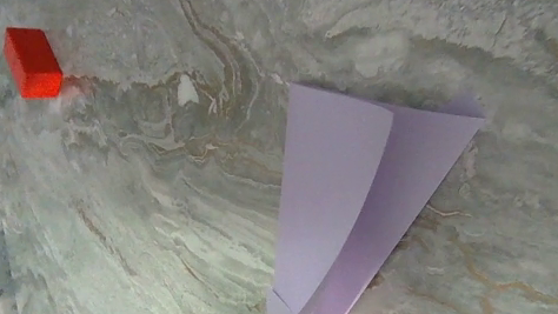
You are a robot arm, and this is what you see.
The true width of the small red block is 0.039 metres.
In real life, the small red block is about 0.067 metres long.
Between the paper at (366,164) and the small red block, the one lying at greater depth is the small red block.
